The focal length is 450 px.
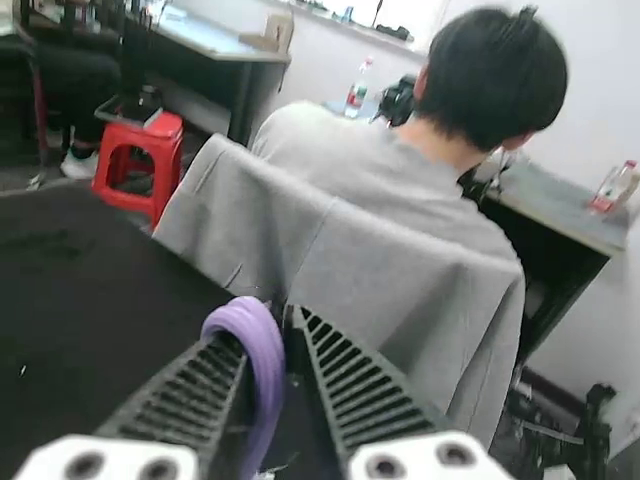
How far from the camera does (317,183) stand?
2.173ft

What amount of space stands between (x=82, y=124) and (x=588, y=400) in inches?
93.36

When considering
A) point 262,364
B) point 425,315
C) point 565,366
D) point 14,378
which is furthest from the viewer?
point 565,366

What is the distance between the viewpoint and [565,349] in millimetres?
1811

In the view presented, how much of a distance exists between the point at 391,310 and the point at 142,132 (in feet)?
5.037

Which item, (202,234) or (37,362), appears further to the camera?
(202,234)

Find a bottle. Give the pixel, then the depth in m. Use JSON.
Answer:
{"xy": [357, 96], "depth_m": 1.935}

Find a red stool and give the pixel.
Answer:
(140, 149)

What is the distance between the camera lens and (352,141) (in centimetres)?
69.1

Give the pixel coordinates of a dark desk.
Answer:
(206,45)

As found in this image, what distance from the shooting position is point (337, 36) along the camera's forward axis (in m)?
2.334

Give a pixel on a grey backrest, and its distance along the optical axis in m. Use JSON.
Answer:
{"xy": [380, 260], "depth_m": 0.617}

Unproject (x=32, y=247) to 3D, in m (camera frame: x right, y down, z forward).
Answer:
(-0.388, 0.016, 0.627)

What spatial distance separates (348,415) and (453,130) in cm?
64.2

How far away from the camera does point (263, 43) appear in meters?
2.533

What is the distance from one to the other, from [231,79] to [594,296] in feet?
6.700

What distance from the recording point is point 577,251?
1.657 meters

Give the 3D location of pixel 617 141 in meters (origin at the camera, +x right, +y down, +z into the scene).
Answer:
(1.117, -0.348, 1.678)

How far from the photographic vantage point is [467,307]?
59.9 cm

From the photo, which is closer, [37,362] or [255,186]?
[37,362]

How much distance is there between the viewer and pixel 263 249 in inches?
27.60
